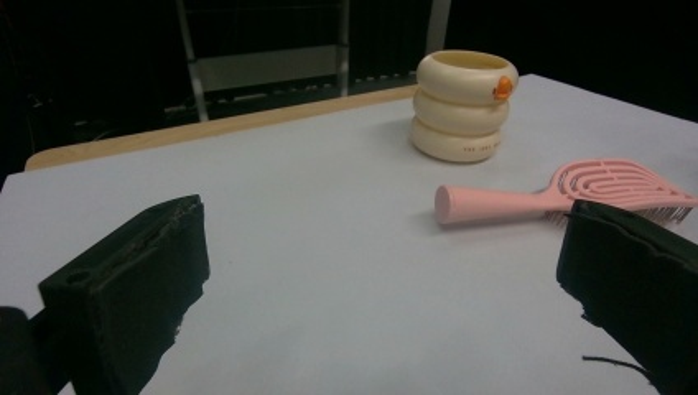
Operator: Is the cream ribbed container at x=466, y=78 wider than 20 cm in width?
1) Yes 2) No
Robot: 2
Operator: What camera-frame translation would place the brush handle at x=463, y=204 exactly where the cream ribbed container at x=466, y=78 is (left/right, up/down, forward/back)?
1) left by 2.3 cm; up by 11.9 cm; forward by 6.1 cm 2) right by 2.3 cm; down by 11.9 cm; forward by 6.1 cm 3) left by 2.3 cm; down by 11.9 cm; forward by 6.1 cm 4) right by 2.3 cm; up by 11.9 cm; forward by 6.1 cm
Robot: 4
